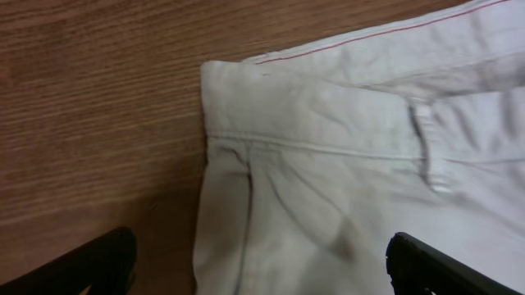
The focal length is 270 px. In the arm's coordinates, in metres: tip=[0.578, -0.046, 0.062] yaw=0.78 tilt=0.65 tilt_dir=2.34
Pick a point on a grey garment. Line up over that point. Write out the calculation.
Grey garment: at (356, 158)
Spot straight below the gripper: (260, 226)
Gap right in the image ≈ 0.056 m
Gap up in the image ≈ 0.040 m
Image right, in the arm's axes = (cos(yaw), sin(yaw)) = (cos(0.78), sin(0.78)) = (0.711, 0.703)
Image up, in the arm's axes = (-sin(yaw), cos(yaw)) = (-0.703, 0.711)
Move = gap right × image right + gap up × image up = 0.056 × (0.711, 0.703) + 0.040 × (-0.703, 0.711) = (0.012, 0.068) m
New position = tip + move = (0.578, -0.046) + (0.012, 0.068) = (0.590, 0.022) m
Length of the move = √(0.012² + 0.068²) = 0.069 m
Lined up to begin with (within 0.02 m)? 0.069 ≥ 0.02, so no
